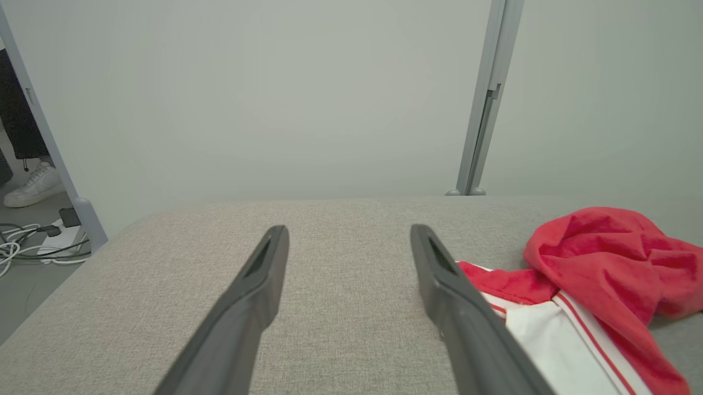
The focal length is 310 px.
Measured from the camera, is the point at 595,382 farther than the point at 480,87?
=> no
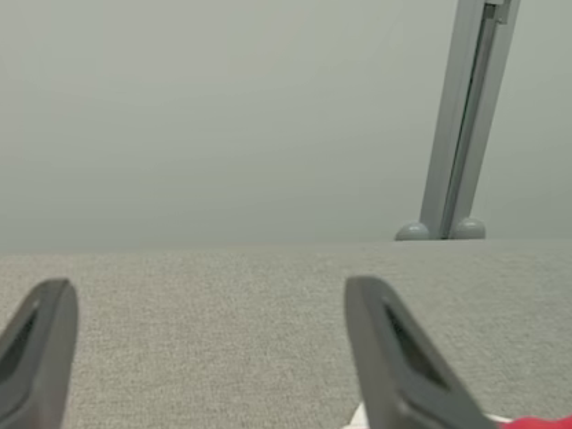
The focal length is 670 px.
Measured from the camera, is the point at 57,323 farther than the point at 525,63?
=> no
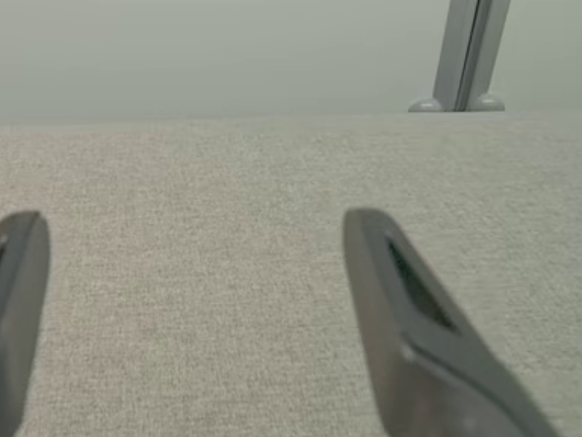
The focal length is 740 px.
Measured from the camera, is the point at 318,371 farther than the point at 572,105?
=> no
